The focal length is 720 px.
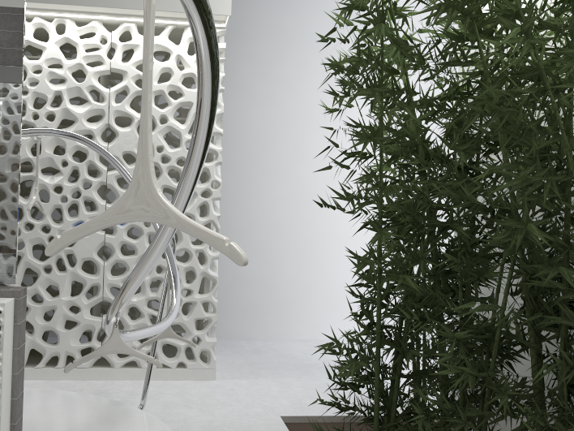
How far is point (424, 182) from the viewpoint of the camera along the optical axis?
362 centimetres

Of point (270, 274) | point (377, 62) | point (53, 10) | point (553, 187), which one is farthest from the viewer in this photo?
point (270, 274)

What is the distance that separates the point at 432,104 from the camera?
3593 millimetres

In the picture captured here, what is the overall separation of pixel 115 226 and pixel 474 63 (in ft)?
12.7

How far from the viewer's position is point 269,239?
8712 millimetres

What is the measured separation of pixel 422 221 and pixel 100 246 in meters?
3.35

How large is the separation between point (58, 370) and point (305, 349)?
9.62 feet

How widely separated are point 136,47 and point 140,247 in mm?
1754

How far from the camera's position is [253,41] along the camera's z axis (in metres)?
8.69

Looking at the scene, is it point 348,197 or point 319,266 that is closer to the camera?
point 348,197

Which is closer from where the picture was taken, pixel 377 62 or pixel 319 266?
pixel 377 62

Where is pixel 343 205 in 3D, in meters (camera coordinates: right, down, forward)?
(0.69, -0.12, 8.87)

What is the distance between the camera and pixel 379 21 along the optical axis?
125 inches

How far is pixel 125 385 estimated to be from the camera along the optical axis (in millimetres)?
5996

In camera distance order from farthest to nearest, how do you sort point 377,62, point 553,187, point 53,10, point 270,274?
point 270,274, point 53,10, point 377,62, point 553,187

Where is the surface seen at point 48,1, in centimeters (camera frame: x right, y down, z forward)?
(-192, -172, 571)

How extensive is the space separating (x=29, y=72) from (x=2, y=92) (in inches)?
91.6

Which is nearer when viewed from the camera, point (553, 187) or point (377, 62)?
point (553, 187)

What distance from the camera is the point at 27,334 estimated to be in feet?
19.9

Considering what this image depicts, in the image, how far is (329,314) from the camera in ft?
29.0

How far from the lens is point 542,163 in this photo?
2920mm

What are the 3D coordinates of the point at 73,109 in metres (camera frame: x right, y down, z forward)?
(-1.84, -0.92, 6.13)

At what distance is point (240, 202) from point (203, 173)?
1.53 metres
